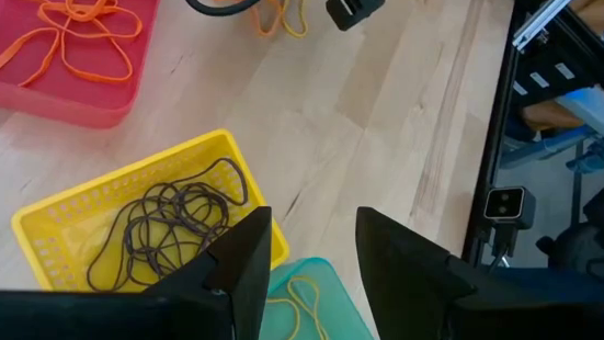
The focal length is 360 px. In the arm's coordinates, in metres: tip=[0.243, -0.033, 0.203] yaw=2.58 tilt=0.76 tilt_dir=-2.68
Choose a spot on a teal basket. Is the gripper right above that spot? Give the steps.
Teal basket: pixel (351, 338)
Spot straight below the gripper: (170, 249)
Gap right in the picture ≈ 0.153 m
Gap up in the picture ≈ -0.074 m
Picture right, in the arm's axes = (cos(yaw), sin(yaw)) = (cos(2.58), sin(2.58)) = (-0.846, 0.533)
Picture up, in the arm's axes = (-sin(yaw), cos(yaw)) = (-0.533, -0.846)
Move = gap right · picture right + gap up · picture up = 0.153 · (-0.846, 0.533) + (-0.074) · (-0.533, -0.846) = (-0.090, 0.144) m
Goal = tip + move = (0.243, -0.033) + (-0.090, 0.144) = (0.153, 0.111) m
Length of the move = √((-0.090)² + 0.144²) = 0.170 m
Lined up (within 0.02 m)? 0.170 ≥ 0.02, so no
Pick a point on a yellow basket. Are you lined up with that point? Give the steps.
Yellow basket: pixel (61, 226)
Spot straight below the gripper: (170, 249)
Gap right in the picture ≈ -0.080 m
Gap up in the picture ≈ 0.015 m
Picture right, in the arm's axes = (cos(yaw), sin(yaw)) = (cos(2.58), sin(2.58)) = (-0.846, 0.533)
Picture up, in the arm's axes = (-sin(yaw), cos(yaw)) = (-0.533, -0.846)
Move = gap right · picture right + gap up · picture up = -0.080 · (-0.846, 0.533) + 0.015 · (-0.533, -0.846) = (0.060, -0.055) m
Goal = tip + move = (0.243, -0.033) + (0.060, -0.055) = (0.303, -0.088) m
Length of the move = √(0.060² + (-0.055)²) = 0.081 m
Lined up (within 0.02 m)? 0.081 ≥ 0.02, so no
